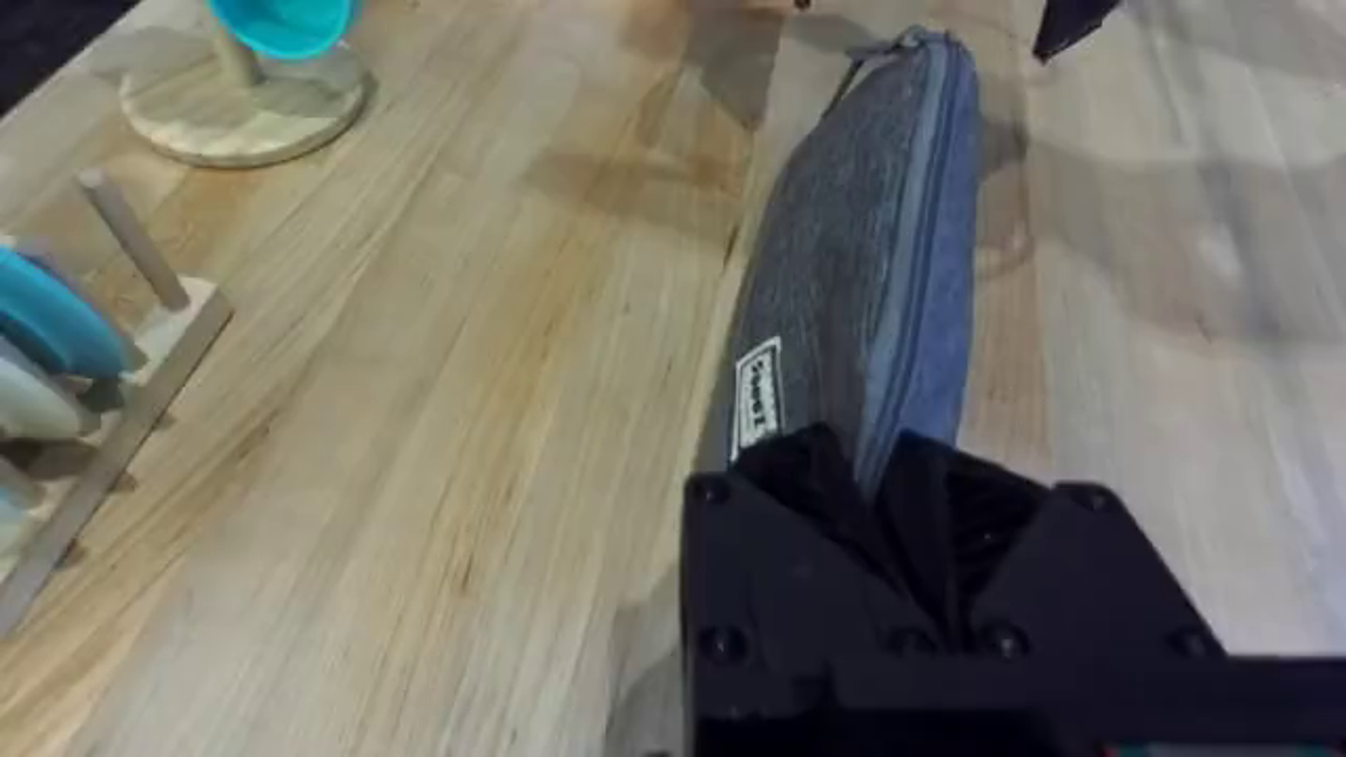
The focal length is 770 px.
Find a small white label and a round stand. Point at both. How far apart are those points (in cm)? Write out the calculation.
Small white label: at (760, 411), depth ≈ 23.0 cm
Round stand: at (232, 112), depth ≈ 33.3 cm
Difference in the image plane ≈ 25.1 cm
Depth difference = 33.3 - 23.0 = 10.3 cm
Straight-line distance = √(difference in the image plane² + depth difference²) = √(25.1² + 10.3²) = 27.1 cm
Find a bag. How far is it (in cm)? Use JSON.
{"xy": [852, 318], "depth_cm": 21.5}
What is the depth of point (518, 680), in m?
0.22
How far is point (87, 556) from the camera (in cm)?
22.9
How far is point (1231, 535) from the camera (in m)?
0.28
